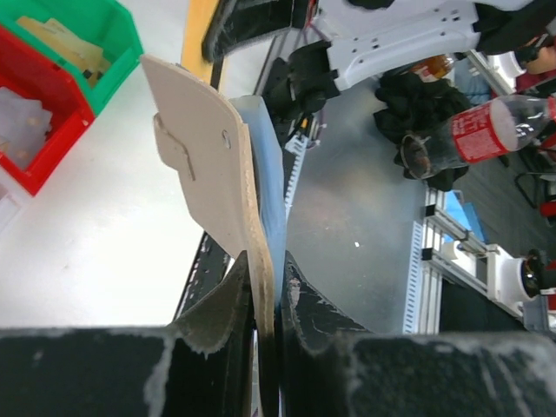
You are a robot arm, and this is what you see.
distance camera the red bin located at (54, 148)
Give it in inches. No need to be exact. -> Roughly 16 inches from the viewpoint.
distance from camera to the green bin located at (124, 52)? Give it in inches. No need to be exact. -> I'd say 19 inches.
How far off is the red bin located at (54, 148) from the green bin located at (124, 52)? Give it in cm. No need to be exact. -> I get 16 centimetres.
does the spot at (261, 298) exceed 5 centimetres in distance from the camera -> Yes
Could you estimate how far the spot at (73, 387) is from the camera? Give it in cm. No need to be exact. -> About 3 centimetres from the camera.
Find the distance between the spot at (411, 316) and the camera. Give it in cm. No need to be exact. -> 79 centimetres from the camera.
